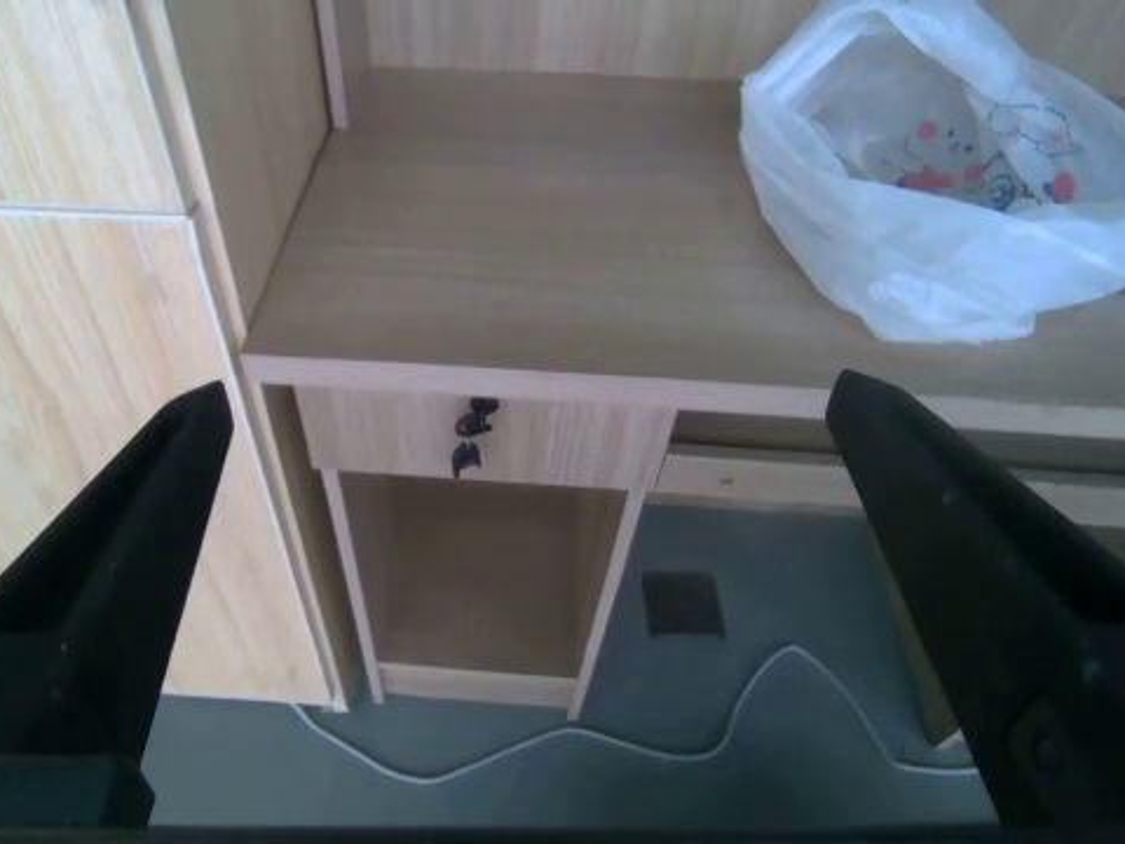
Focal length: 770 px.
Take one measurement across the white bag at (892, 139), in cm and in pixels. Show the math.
True span ≈ 28.3 cm
Edge pixels: (778, 51), (1095, 296)
Span in pixels = sqrt((1095 - 778)^2 + (296 - 51)^2) = 401 px
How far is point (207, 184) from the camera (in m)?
0.441
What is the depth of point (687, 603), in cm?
107.9
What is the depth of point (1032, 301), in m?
0.483
